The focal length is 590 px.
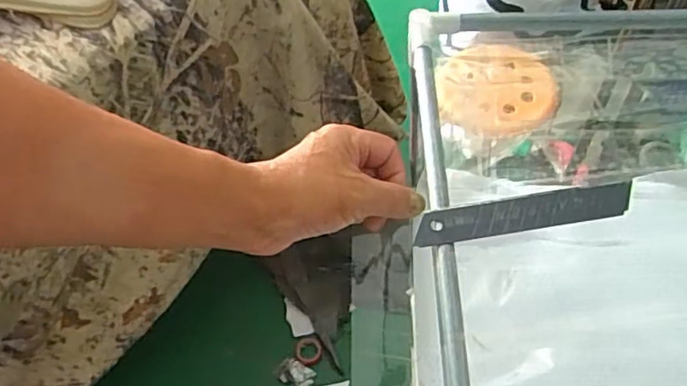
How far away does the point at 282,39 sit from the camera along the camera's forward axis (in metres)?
0.863

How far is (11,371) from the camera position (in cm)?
86.8

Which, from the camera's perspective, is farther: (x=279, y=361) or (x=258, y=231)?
(x=279, y=361)

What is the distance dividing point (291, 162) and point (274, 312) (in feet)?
2.838

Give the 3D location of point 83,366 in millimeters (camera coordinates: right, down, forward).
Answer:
(-436, 291, 1001)

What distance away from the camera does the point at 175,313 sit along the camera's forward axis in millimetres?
1173

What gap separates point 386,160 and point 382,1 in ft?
5.082

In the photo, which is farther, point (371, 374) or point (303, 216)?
point (371, 374)

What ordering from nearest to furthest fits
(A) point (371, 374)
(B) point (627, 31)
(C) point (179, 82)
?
(B) point (627, 31), (C) point (179, 82), (A) point (371, 374)

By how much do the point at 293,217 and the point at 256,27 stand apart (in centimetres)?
53.5

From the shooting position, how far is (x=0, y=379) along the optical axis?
86.4 centimetres

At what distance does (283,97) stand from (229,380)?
55.6cm

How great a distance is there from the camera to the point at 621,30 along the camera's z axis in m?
0.326

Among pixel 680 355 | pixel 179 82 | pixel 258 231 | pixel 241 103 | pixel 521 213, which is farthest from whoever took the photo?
pixel 241 103

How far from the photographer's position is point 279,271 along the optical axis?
122.8 centimetres

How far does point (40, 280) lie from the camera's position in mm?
801

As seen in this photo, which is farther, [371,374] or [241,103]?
[371,374]

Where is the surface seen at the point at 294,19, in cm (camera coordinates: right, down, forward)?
(-6.9, -24.8, 84.8)

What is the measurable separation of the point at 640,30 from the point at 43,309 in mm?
817

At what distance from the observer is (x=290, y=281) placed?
122.2 centimetres

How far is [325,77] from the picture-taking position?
945mm

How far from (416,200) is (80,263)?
2.014 ft

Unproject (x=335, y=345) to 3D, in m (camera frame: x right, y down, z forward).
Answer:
(-0.016, 0.302, 1.173)
